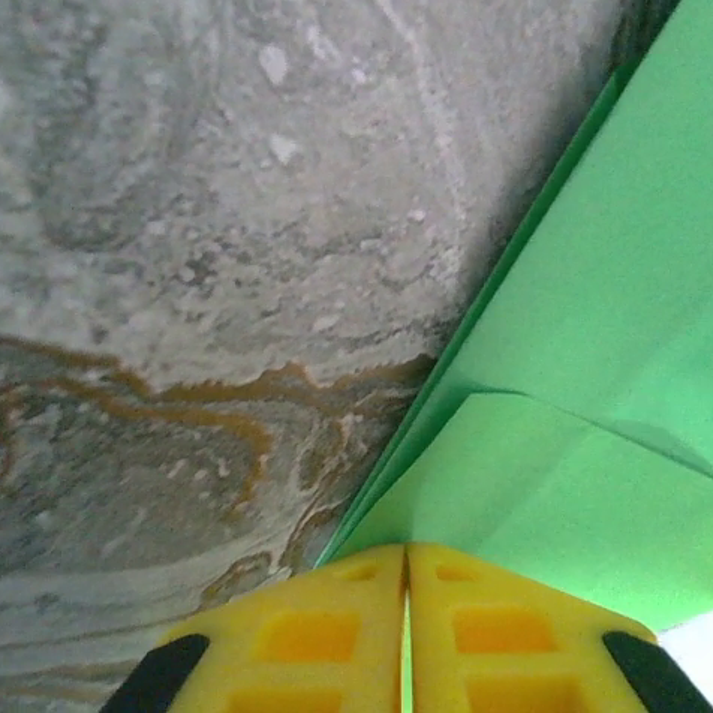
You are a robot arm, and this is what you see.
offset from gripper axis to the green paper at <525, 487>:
Right: 0.020 m and up: 0.011 m
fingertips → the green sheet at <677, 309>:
0.059 m
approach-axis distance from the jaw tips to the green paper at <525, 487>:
0.009 m
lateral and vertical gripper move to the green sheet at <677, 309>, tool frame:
Right: 0.041 m and up: 0.040 m
